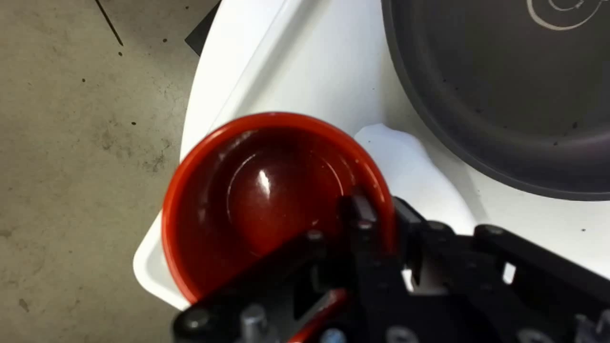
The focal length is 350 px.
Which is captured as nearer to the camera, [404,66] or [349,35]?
[404,66]

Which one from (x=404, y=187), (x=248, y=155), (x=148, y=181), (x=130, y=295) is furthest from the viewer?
(x=130, y=295)

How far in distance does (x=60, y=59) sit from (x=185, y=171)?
124.9 centimetres

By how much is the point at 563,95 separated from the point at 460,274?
0.281 meters

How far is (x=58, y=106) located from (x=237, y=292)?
4.347ft

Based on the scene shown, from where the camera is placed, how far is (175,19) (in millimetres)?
1050

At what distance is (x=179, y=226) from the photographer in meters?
0.151

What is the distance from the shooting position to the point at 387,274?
0.310ft

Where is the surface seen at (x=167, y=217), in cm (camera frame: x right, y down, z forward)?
(-5.8, 1.9, 14.5)

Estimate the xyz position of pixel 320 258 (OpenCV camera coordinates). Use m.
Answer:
(0.005, 0.029, 0.116)

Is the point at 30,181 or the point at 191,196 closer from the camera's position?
the point at 191,196

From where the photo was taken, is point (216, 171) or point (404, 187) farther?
point (404, 187)

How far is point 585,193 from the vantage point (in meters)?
0.261

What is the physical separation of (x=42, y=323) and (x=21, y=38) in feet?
3.317

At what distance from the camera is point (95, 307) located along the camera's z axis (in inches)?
50.58

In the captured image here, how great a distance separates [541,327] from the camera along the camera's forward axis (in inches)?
2.93

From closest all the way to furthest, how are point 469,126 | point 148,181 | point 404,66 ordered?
point 404,66 < point 469,126 < point 148,181

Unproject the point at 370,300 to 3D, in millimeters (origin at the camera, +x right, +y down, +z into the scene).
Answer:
(16, 31, 85)

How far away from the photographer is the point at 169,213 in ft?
0.477

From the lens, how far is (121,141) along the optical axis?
3.774ft

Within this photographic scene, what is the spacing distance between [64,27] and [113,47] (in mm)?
161

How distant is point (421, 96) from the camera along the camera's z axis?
0.266 m

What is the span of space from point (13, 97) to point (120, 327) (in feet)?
2.861
